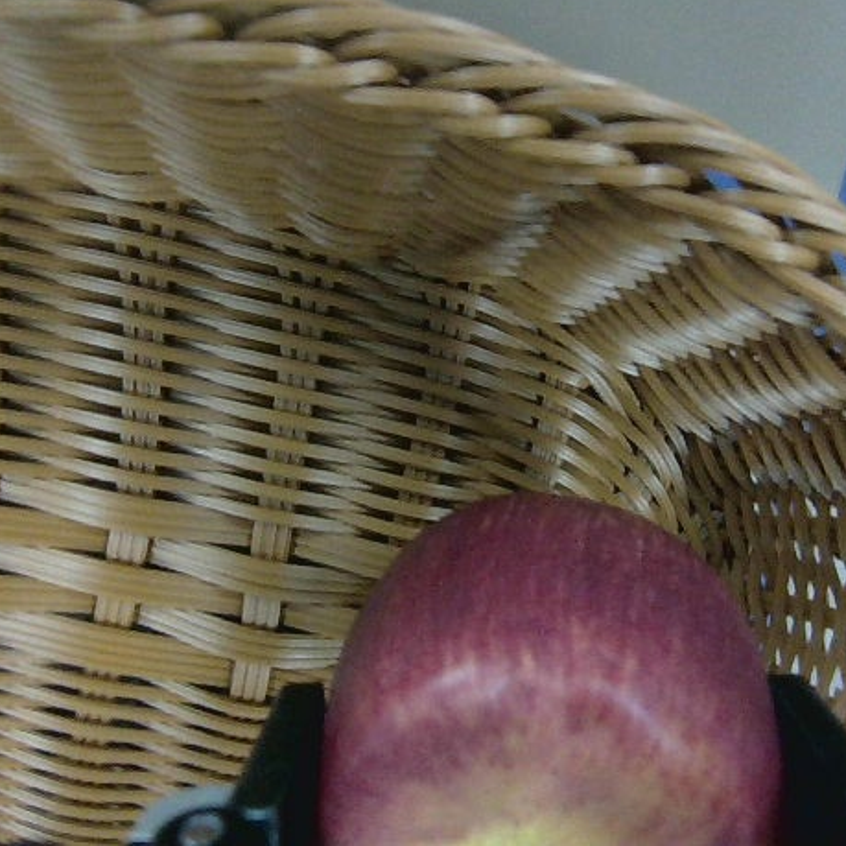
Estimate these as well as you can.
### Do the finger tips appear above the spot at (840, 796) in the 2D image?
yes

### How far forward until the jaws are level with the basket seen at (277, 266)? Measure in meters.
around 0.039 meters

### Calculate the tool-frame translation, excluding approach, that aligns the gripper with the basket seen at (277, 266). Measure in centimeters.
left by 5.6 centimeters, up by 8.4 centimeters

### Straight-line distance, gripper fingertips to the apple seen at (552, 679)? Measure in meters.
around 0.050 meters

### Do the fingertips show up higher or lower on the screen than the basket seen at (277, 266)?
lower

